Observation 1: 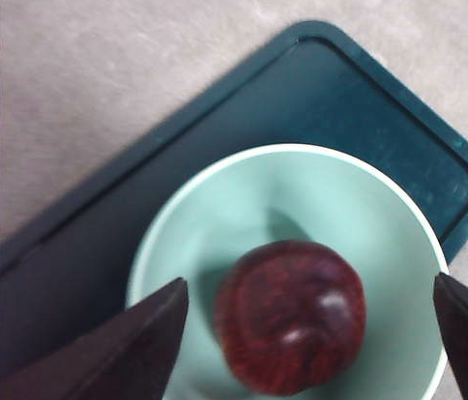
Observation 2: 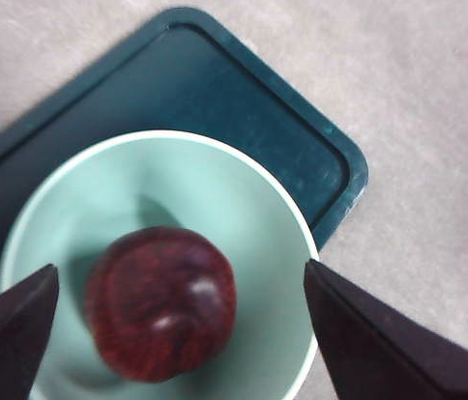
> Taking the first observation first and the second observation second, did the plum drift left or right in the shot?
left
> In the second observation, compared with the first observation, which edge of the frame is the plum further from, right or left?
right
